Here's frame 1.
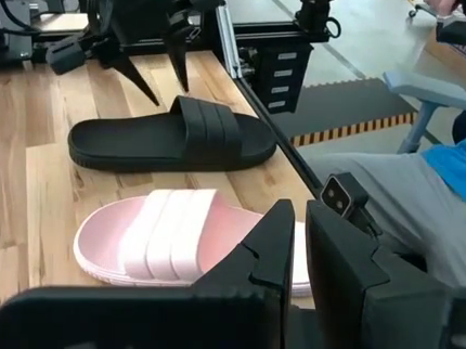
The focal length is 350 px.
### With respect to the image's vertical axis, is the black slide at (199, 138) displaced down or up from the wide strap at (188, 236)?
Up.

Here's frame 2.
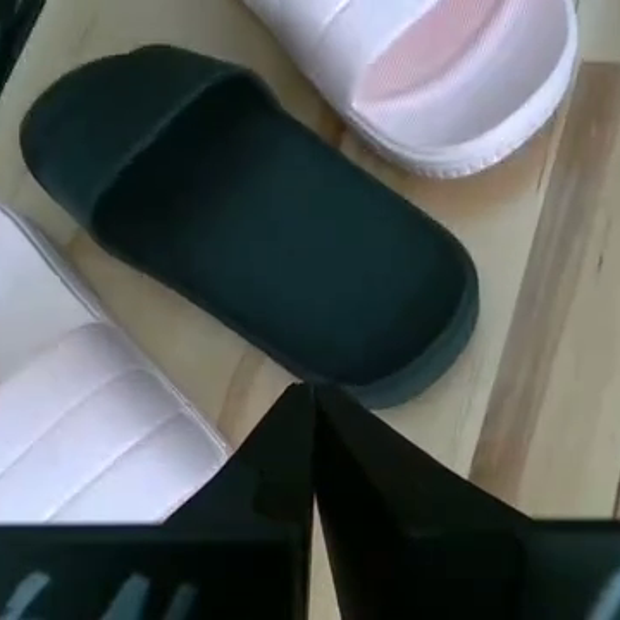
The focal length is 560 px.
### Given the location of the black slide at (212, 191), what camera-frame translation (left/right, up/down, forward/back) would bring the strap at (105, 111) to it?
Right by 4.4 centimeters / down by 3.3 centimeters / forward by 0.4 centimeters.

